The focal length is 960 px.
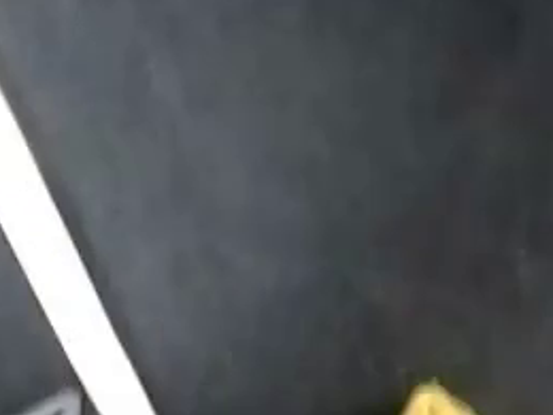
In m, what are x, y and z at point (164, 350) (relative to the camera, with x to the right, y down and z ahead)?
(-0.014, 0.018, 0.120)

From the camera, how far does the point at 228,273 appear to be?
116 mm

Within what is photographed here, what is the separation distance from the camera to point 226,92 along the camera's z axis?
106mm

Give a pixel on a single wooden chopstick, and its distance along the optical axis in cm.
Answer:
[26,209], 10.9 cm

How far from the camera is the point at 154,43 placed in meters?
0.102

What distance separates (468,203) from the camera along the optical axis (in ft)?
0.379

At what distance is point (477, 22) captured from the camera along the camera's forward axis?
106mm

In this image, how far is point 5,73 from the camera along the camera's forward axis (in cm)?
10.2

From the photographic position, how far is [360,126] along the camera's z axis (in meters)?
0.109

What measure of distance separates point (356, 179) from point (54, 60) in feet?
0.119

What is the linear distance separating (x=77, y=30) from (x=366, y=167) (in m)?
0.036

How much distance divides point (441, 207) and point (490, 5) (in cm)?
2.3

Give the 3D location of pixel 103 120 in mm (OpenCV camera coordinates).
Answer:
(-19, -10, 105)

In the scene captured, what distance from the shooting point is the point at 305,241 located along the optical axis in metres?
0.116
